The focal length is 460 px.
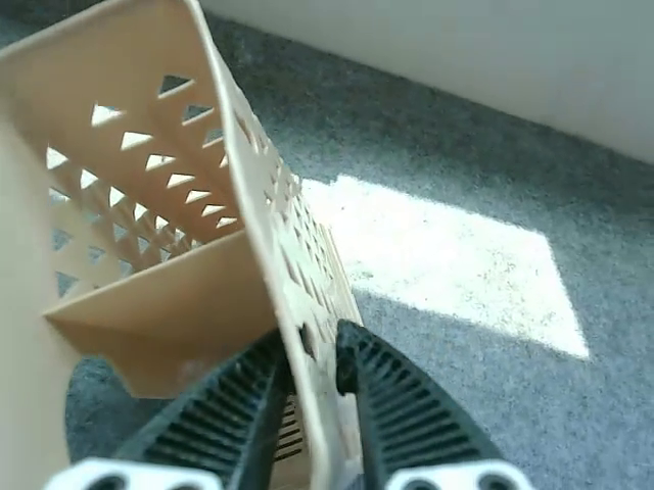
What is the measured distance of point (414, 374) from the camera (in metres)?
0.11

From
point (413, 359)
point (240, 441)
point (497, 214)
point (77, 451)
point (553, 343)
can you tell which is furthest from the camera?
point (497, 214)

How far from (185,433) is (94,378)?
0.18 meters

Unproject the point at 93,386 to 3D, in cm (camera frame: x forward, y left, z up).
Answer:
(23.1, 12.3, -7.0)

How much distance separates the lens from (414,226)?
0.34 metres

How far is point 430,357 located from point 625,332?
168 millimetres

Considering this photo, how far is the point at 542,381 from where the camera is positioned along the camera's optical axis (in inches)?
12.02

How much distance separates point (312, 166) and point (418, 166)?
91mm

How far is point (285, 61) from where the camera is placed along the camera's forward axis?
39.6 cm

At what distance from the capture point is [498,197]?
38.3 cm

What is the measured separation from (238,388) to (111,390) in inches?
6.60

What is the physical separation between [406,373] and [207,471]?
0.05 m

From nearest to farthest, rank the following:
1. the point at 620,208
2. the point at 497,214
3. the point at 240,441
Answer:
1. the point at 240,441
2. the point at 497,214
3. the point at 620,208

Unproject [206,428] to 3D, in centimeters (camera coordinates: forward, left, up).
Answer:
(8.9, 2.5, -3.5)

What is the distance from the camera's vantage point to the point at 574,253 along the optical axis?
0.38m

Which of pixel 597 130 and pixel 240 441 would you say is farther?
pixel 597 130

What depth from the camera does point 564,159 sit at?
1.422ft

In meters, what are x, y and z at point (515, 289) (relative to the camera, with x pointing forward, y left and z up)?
(0.339, -0.129, -0.032)

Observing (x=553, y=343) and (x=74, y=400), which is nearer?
(x=74, y=400)

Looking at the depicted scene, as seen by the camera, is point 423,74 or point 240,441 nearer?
point 240,441

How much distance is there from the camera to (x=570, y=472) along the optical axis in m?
0.28

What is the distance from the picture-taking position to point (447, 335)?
30.3cm
